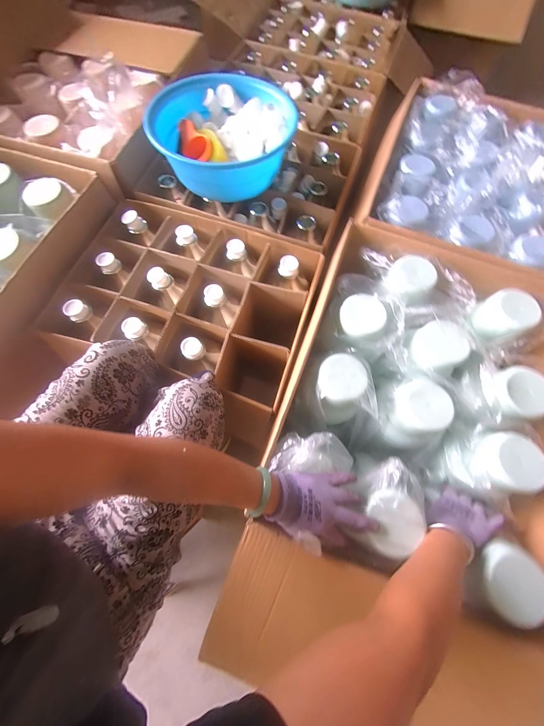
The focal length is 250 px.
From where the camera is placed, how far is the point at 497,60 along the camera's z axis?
1032 mm

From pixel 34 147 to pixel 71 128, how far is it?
0.17 m

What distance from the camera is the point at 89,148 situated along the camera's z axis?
0.69 meters

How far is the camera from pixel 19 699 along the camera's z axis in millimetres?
139

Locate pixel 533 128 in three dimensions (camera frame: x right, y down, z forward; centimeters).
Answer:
(77.3, -69.2, 73.4)

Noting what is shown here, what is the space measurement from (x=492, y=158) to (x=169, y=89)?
86.3 centimetres

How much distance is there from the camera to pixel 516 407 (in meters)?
0.48

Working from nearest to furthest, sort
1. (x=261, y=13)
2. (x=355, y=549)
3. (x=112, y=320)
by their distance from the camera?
(x=355, y=549), (x=112, y=320), (x=261, y=13)

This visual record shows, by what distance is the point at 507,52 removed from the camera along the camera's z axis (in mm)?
1014

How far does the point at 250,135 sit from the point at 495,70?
123.8cm

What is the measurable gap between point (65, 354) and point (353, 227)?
72.5 cm

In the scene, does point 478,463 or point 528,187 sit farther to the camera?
point 528,187

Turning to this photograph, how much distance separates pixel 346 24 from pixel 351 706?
1.74m

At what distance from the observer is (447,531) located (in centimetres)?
38.1

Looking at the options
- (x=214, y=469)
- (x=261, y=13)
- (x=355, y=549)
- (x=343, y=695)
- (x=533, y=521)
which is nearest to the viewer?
(x=343, y=695)

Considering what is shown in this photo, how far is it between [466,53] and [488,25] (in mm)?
93

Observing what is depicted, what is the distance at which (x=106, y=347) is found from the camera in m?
0.45

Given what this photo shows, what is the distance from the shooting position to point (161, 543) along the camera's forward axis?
385 millimetres

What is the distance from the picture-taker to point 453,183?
668 mm

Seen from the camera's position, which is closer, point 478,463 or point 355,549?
point 355,549

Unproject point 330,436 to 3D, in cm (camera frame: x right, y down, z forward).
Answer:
(10.4, 13.0, 44.1)

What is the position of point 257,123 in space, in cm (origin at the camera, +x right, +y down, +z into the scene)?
(-3.8, -63.9, 66.3)

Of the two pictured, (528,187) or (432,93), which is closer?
(528,187)
